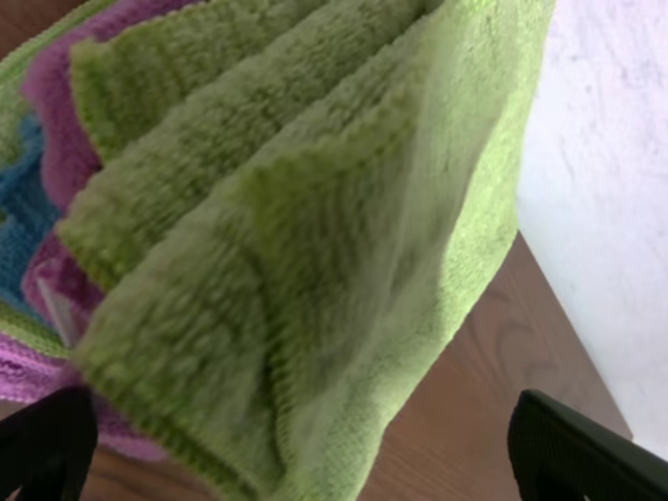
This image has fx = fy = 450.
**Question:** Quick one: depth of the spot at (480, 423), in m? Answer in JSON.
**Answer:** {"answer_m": 0.490}

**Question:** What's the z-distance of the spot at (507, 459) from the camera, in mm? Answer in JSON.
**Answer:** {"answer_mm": 556}

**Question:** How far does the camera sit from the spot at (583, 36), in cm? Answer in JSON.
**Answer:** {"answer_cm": 31.4}

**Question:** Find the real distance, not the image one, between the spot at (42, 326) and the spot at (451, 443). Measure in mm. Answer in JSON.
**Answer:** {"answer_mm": 409}

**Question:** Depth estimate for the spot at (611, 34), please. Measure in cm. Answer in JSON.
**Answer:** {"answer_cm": 30.6}

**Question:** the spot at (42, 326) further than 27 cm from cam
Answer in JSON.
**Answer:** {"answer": false}

